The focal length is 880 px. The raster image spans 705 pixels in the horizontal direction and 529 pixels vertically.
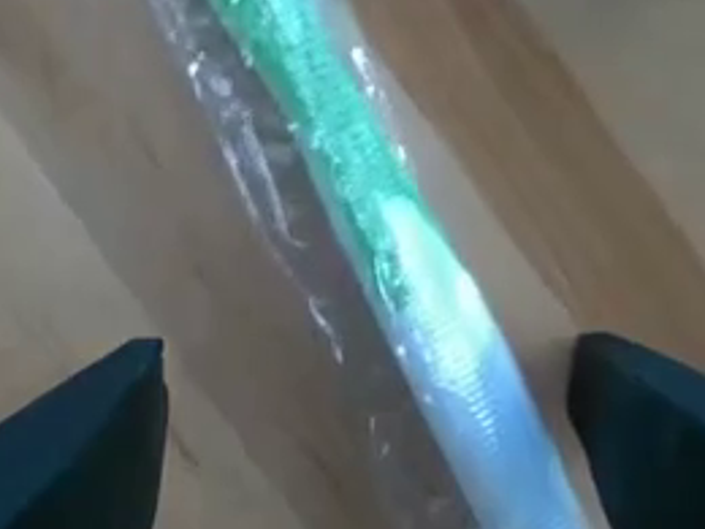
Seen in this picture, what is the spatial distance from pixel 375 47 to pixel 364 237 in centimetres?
2.0

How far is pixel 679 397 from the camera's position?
0.09 meters

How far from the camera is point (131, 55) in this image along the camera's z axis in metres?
0.10

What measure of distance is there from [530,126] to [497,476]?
37mm

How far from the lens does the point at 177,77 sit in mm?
95

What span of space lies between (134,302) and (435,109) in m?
0.04

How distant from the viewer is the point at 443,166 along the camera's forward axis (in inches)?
3.75

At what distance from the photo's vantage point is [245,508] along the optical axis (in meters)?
0.10

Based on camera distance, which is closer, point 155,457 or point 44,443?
point 44,443

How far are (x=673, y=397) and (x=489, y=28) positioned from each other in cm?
4.2

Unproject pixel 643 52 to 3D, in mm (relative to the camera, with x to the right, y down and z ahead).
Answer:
(31, -22, 93)

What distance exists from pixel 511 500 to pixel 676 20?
0.05m

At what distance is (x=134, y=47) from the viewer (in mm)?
95

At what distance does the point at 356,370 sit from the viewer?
0.10 metres

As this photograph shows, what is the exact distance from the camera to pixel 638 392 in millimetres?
92

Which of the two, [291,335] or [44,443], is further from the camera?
[291,335]

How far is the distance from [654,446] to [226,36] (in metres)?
0.06

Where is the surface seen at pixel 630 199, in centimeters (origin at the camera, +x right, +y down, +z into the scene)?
(2.9, -0.7, 9.5)

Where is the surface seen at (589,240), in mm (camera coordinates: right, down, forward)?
(25, -3, 96)

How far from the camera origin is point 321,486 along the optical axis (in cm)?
10.1
